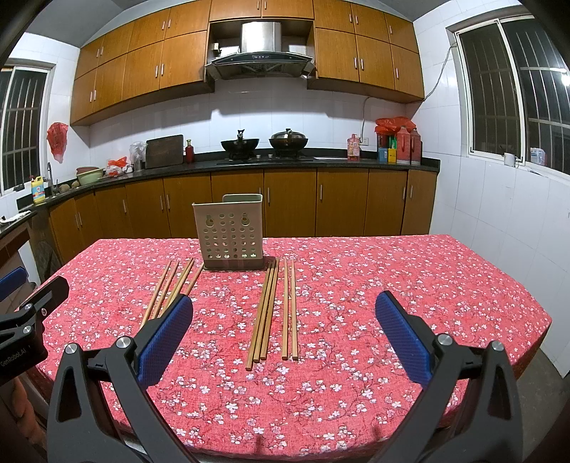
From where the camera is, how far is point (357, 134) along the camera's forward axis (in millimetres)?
2004

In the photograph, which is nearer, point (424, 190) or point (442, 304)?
point (442, 304)

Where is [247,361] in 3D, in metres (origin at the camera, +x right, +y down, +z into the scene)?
(-0.046, 0.160, 0.234)

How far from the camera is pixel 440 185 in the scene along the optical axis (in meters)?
1.608

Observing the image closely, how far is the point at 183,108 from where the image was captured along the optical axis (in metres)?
1.753

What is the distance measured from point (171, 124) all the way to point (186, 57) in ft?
2.349

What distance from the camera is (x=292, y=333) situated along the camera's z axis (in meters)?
0.283

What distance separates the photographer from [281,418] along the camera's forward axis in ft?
0.541

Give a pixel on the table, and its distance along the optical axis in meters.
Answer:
(462, 285), 0.350 meters

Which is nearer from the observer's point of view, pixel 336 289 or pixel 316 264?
pixel 336 289

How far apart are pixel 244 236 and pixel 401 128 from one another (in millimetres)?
1973

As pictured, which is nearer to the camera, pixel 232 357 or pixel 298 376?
pixel 298 376

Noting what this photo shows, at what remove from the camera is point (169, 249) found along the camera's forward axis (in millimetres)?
527

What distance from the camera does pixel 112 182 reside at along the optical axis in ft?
4.517

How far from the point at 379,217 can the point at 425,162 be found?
0.808 meters

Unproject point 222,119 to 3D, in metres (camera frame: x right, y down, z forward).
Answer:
(-0.591, -1.063, 1.841)

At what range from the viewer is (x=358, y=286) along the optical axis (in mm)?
387

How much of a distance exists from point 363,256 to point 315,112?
185.9 centimetres
